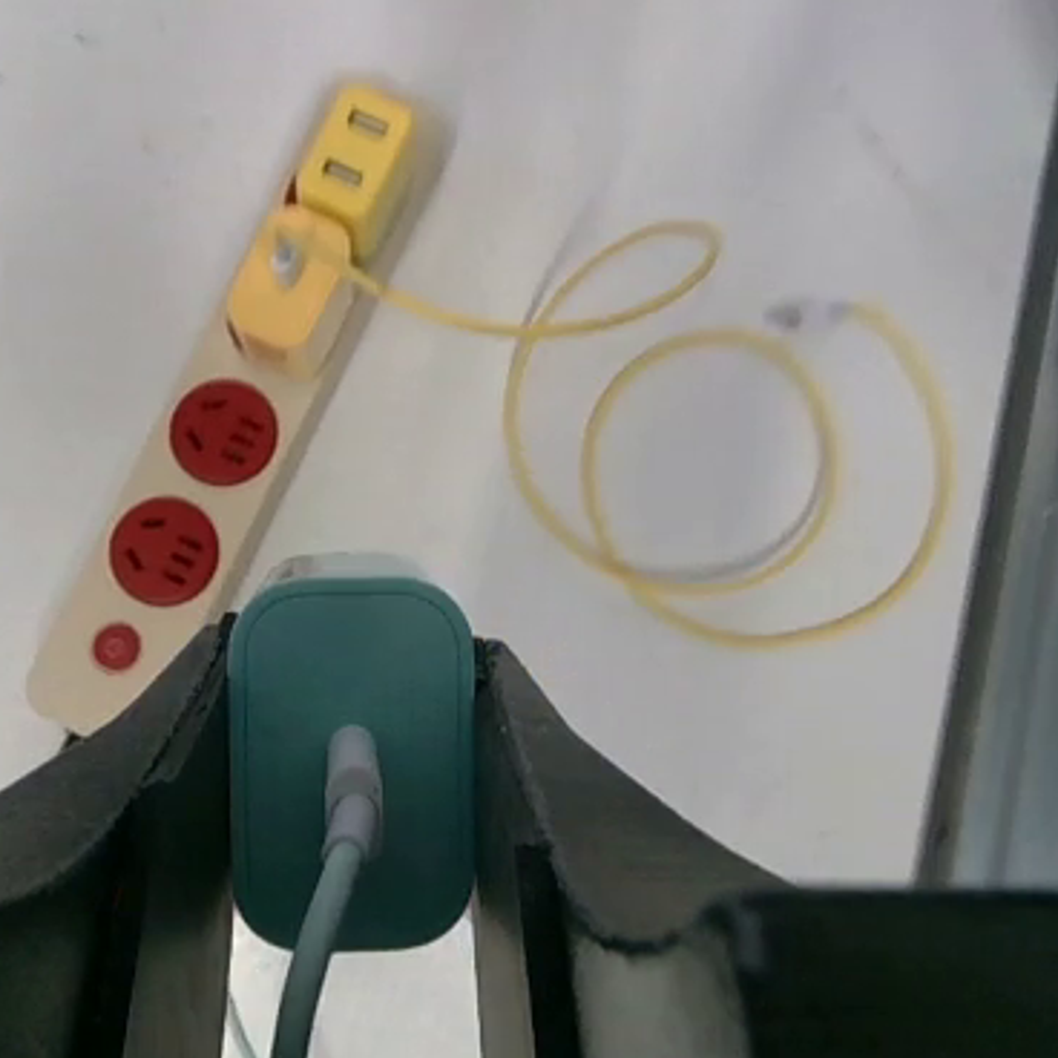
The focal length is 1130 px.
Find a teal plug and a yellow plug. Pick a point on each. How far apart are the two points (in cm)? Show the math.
Teal plug: at (349, 642), depth ≈ 12.7 cm
Yellow plug: at (355, 168), depth ≈ 34.5 cm
Gap in the image plane ≈ 12.4 cm
Depth gap = 34.5 - 12.7 = 21.8 cm
Straight-line distance = √(gap in the image plane² + depth gap²) = √(12.4² + 21.8²) = 25.1 cm
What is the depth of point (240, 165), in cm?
42.6
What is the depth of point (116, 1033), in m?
0.074
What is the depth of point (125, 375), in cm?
41.5
